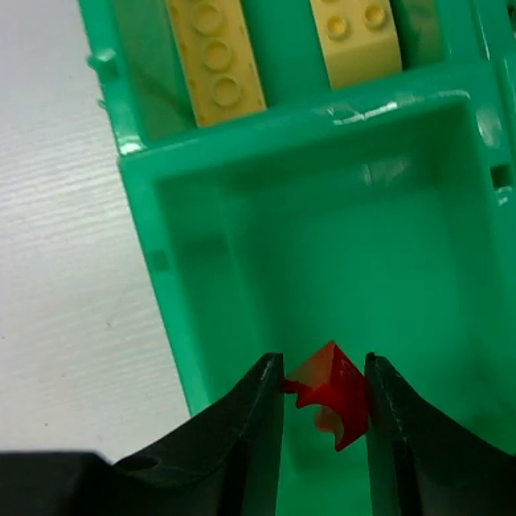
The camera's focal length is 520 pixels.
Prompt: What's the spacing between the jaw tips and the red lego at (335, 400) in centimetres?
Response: 1.9 cm

